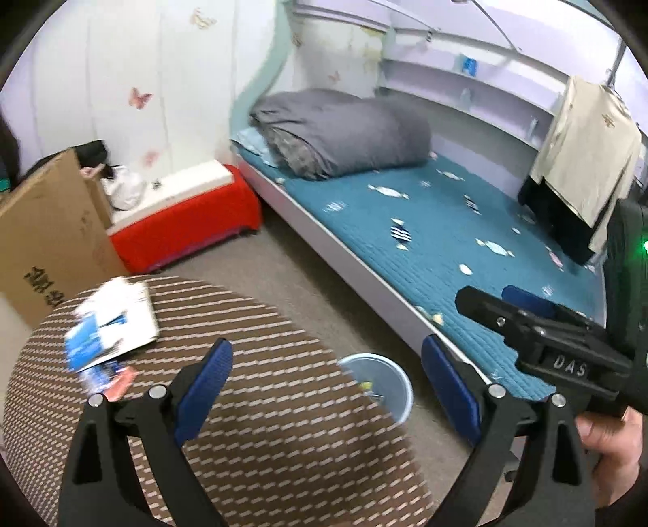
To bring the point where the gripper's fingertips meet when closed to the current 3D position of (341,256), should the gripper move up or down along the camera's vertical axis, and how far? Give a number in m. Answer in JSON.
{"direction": "up", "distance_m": 0.081}

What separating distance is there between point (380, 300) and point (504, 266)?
49.2 cm

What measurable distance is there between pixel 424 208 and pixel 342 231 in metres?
0.401

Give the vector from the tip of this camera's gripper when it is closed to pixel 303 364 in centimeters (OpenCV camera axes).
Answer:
(-1.9, 4.6, 7.5)

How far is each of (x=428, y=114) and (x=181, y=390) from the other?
1.887 m

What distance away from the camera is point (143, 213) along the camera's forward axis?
90.3cm

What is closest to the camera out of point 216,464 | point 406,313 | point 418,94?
point 216,464

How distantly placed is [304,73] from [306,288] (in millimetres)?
1307

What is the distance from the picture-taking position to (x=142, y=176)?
40.14 inches

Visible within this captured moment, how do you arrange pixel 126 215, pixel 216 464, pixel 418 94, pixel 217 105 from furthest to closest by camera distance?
pixel 418 94 → pixel 217 105 → pixel 126 215 → pixel 216 464

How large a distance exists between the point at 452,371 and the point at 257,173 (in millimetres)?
1235

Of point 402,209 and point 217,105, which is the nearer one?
point 402,209

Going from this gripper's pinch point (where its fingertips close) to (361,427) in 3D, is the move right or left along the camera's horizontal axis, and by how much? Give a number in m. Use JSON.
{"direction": "right", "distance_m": 0.029}

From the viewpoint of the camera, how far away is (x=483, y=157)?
122.0 centimetres

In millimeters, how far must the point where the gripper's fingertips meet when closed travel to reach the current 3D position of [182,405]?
83

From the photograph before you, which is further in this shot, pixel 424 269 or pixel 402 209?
pixel 402 209

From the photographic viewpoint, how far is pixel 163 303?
23.2 cm

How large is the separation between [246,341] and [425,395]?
0.875 meters

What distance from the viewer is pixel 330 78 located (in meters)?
1.298

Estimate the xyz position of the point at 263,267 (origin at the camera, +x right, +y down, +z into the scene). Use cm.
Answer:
(-31.0, -1.6, 123.2)

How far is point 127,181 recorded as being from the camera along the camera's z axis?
839 mm

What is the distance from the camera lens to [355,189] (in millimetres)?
984

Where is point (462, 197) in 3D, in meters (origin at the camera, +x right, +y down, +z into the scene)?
(0.684, -0.367, 1.067)

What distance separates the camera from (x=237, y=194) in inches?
45.01

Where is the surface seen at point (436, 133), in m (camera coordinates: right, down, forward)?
(0.768, -0.952, 1.410)

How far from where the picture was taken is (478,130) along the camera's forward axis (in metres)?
1.149

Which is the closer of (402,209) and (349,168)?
(402,209)
